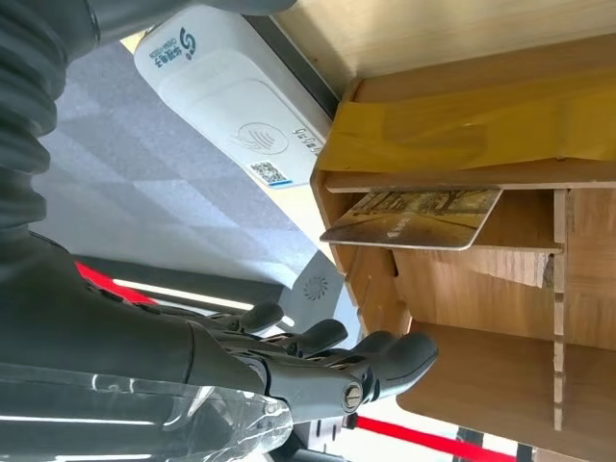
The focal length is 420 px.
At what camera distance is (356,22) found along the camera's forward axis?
0.192 meters

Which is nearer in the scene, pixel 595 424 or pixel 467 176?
pixel 467 176

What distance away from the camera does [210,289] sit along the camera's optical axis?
11.397 ft

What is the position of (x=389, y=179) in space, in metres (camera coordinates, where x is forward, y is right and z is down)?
(0.173, 0.034, -0.022)

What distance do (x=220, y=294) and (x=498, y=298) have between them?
10.817 feet

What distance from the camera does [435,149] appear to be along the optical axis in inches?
6.63

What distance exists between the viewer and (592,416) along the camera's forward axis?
21.2cm

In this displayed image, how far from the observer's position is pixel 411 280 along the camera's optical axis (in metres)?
0.265

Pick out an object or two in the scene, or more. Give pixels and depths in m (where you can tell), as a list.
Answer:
- white card reader (230,100): 0.220 m
- brown room key card (413,218)

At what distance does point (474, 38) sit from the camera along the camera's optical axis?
17.8 centimetres

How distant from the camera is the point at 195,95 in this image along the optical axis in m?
0.225

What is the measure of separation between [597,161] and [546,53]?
6.0 centimetres

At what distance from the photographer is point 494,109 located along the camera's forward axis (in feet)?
0.537

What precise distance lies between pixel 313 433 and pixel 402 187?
115.8 centimetres

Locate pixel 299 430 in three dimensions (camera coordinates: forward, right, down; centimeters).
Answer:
(115.4, -2.2, 56.1)

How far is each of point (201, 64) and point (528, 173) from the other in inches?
6.09

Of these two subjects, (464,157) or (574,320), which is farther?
(574,320)

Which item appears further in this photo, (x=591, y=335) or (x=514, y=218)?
(x=591, y=335)
